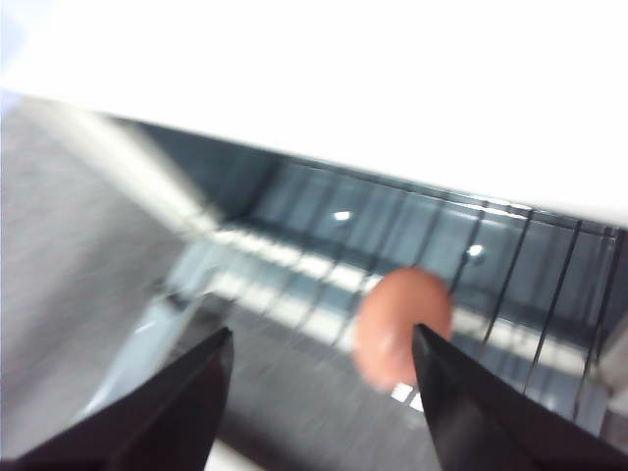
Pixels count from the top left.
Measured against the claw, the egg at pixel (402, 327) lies right.
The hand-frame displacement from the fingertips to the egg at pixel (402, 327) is 3.7 cm right, 4.4 cm down and 7.5 cm forward.
